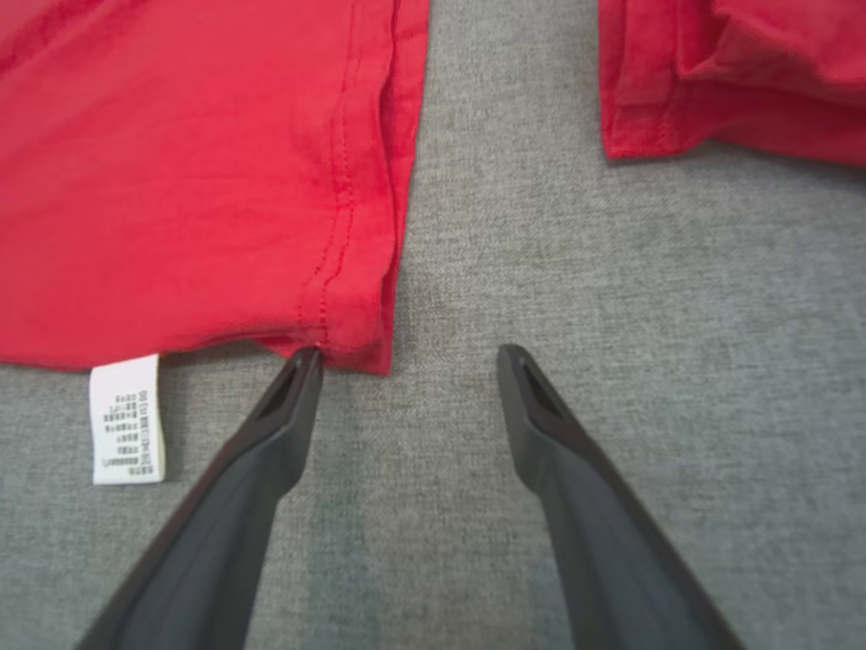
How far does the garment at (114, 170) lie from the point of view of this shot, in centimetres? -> roughly 14.8 centimetres
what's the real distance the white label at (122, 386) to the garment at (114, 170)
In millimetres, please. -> roughly 81 millimetres
